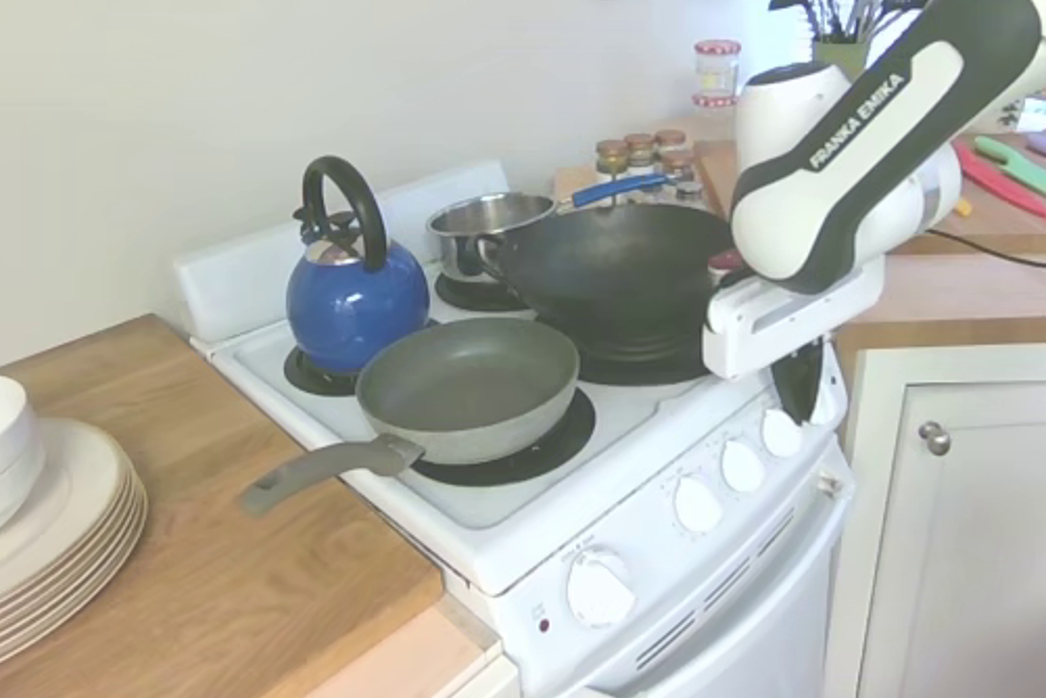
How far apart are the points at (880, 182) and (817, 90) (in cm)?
15.4
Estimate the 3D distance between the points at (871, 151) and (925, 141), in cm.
3.2
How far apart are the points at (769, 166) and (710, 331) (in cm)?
19.9
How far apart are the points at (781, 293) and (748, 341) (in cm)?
5.1
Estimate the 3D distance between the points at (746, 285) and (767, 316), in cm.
3.5
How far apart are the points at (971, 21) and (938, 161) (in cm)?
17.4
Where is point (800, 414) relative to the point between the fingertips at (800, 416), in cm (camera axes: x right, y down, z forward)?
-0.7, -0.6, -1.8
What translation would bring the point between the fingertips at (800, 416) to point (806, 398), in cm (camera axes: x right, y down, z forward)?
-0.2, -2.3, -2.1
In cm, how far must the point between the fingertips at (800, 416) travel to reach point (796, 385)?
5.3
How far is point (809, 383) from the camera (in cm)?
77.3
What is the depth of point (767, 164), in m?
0.562
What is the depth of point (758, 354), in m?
0.715
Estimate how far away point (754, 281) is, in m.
0.708
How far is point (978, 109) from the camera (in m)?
0.447
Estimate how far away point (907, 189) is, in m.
0.564
